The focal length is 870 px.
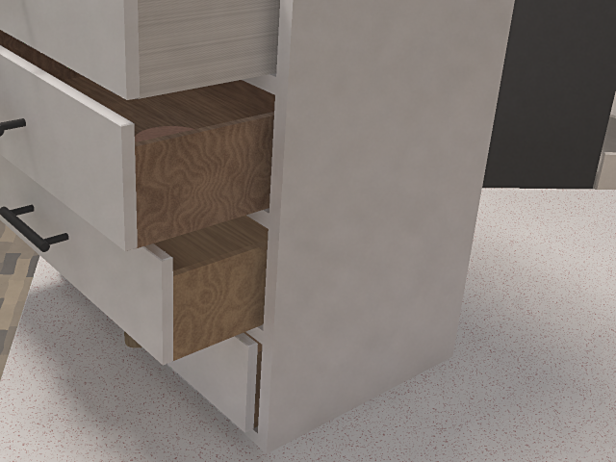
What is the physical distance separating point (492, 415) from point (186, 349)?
1.333ft

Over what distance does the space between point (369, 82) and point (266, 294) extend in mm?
233

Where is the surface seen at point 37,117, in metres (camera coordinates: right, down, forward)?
(-0.255, -0.106, 0.821)

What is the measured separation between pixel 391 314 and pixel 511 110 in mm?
953

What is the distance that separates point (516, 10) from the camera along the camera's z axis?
5.699 feet

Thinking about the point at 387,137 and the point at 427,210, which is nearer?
the point at 387,137

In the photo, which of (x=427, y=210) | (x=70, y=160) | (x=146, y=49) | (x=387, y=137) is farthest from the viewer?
(x=427, y=210)

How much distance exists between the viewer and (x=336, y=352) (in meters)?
0.973

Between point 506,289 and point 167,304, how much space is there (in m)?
0.666

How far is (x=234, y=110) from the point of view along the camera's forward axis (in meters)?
1.084

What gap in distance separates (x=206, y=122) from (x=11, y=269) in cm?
197.4

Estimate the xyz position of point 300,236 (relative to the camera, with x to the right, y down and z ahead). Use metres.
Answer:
(-0.007, 0.005, 0.857)

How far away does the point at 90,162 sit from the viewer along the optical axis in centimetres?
75.8

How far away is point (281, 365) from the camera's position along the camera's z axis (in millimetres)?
916

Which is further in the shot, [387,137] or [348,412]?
[348,412]

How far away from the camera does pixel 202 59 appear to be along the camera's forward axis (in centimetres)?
72.9

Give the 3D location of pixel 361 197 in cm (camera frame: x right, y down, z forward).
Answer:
(5.5, -3.4, 89.5)

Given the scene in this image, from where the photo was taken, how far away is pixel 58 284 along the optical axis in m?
1.244

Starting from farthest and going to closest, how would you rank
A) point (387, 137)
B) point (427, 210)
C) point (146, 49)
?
point (427, 210)
point (387, 137)
point (146, 49)

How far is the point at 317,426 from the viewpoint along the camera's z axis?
3.296ft

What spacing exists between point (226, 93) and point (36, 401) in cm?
44.6

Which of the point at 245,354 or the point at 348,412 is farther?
the point at 348,412

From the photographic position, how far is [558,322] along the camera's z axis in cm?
124.2
